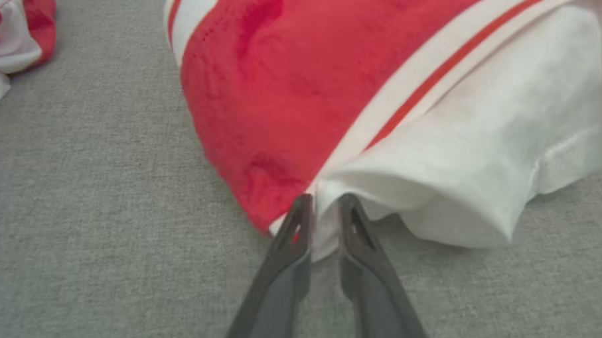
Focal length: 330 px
(1) Tell me the distance from the viewpoint to the garment @ column 417, row 91. Report lengths in mm. A rough figure will do. Answer none if you can't see it.
Solution: ~106 mm
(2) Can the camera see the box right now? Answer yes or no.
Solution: No
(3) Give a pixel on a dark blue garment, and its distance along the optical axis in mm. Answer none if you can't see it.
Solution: none
